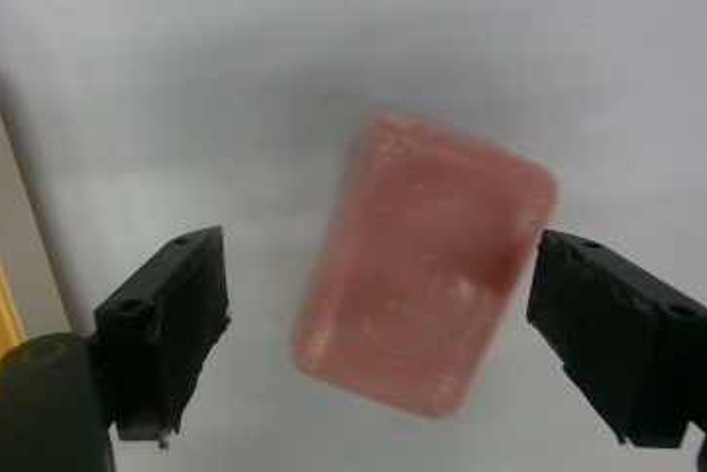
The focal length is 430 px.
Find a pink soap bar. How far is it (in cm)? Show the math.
Location: (427, 260)
Opposite edges: (372, 397), (469, 137)
Apparent size = sqrt((469 - 372)^2 + (397 - 137)^2) = 278 px
Actual size ≈ 7.7 cm
Distance = focal length * actual size / apparent size = 430 * 7.7 / 278 = 11.9 cm
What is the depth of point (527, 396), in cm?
15.3
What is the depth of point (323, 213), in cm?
14.0
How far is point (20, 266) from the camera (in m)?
0.121
